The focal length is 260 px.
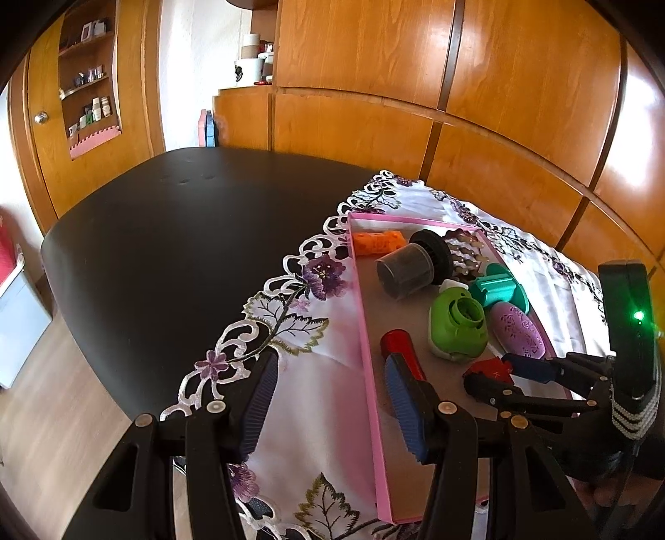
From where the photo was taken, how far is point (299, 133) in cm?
51.9

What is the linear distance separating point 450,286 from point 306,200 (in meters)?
0.248

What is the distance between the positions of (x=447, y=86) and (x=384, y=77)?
126 millimetres

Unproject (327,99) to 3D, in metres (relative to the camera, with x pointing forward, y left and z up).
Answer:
(0.441, 0.008, 0.412)

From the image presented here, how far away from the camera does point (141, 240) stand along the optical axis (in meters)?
0.283

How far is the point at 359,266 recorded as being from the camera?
26.4 cm

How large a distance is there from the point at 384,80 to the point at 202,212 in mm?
424

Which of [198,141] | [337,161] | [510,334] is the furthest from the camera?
[198,141]

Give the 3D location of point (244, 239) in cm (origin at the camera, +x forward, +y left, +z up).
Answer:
(29.1, 10.4, 6.1)

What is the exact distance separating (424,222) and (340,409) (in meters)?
0.243

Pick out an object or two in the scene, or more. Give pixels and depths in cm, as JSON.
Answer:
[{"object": "orange block", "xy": [378, 242], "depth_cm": 26.6}, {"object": "pink-rimmed tray", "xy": [366, 345], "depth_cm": 17.3}, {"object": "white floral cloth", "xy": [299, 399], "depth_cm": 16.7}, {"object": "black table", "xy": [175, 249], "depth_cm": 27.2}]

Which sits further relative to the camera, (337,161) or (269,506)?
(337,161)

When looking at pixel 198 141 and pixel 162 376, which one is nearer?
pixel 162 376

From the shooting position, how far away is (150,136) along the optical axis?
112.7 centimetres

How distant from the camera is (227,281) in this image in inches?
9.55

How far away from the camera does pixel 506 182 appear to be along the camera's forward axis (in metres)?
0.405

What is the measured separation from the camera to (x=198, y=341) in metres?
0.191

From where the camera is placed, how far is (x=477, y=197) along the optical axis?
0.459 m
